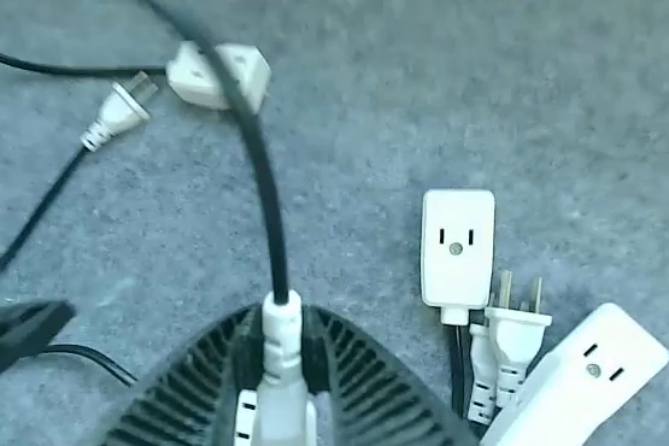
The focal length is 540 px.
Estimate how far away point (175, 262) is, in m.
0.277
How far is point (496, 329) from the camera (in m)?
0.210
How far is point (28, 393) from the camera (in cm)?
27.7
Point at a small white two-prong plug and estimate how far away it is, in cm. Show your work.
Position in the image: (122, 111)
Opposite edges: (108, 96), (128, 129)
Span in the image = √((128 − 108)² + (129 − 96)²) = 39 px
Physical span ≈ 2.1 cm
Depth = focal length × physical span ÷ span in the image = 540 × 2.1 ÷ 39 = 29.1 cm
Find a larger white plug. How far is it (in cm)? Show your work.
Position in the image: (457, 218)
Opposite edges: (454, 324), (459, 190)
Span in the image = √((459 − 454)² + (324 − 190)²) = 134 px
Physical span ≈ 5.6 cm
Depth = focal length × physical span ÷ span in the image = 540 × 5.6 ÷ 134 = 22.6 cm
